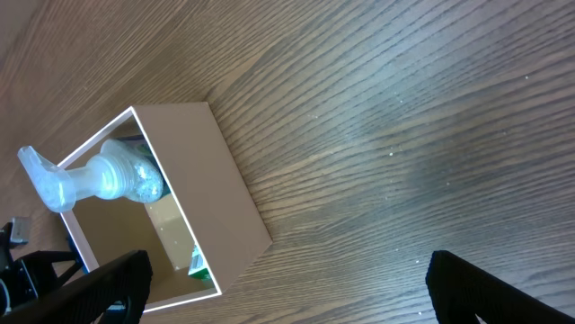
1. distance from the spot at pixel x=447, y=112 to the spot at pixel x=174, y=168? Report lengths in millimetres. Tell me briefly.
Straight-line distance, the spot at pixel x=447, y=112 to the spot at pixel x=174, y=168: 245mm.
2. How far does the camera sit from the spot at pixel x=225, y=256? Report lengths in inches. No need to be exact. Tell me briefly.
From where the picture was taken, the spot at pixel x=225, y=256 is about 11in away.
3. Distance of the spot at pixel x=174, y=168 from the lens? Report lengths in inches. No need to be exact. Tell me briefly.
The spot at pixel x=174, y=168 sits 10in from the camera.
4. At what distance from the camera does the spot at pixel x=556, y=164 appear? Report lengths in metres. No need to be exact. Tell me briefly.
The spot at pixel x=556, y=164 lies at roughly 0.22m from the camera.
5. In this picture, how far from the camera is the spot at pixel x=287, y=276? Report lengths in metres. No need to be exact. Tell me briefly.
In camera coordinates, the spot at pixel x=287, y=276 has a depth of 0.35m.
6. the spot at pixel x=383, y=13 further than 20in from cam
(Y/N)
N
